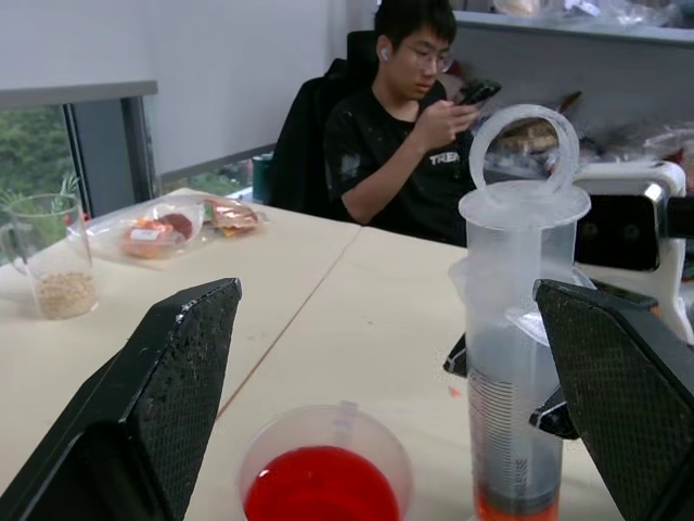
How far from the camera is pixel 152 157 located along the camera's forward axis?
1.017m

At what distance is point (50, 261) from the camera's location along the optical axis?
17.40 inches

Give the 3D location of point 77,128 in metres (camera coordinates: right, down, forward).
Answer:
(-0.628, -0.310, 0.992)

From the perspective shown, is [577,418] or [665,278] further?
[665,278]

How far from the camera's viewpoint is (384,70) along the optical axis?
99.5 centimetres

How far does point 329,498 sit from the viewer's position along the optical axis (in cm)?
25.3

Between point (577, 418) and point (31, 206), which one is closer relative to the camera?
point (577, 418)

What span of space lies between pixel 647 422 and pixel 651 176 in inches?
6.19

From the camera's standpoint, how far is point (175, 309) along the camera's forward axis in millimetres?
76

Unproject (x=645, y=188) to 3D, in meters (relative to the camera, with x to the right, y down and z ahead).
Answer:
(0.127, -0.031, 0.180)

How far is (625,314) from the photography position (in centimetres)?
7.3

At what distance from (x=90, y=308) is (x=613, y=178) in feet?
1.671

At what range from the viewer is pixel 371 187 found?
1029 mm

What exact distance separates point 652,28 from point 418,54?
76.5cm

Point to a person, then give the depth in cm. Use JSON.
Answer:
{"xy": [412, 131], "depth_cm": 98.9}

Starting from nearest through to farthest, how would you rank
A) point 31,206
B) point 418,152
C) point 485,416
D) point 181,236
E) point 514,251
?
point 514,251
point 485,416
point 31,206
point 181,236
point 418,152

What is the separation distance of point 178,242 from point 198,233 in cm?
5.2

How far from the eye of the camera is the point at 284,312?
51.7cm
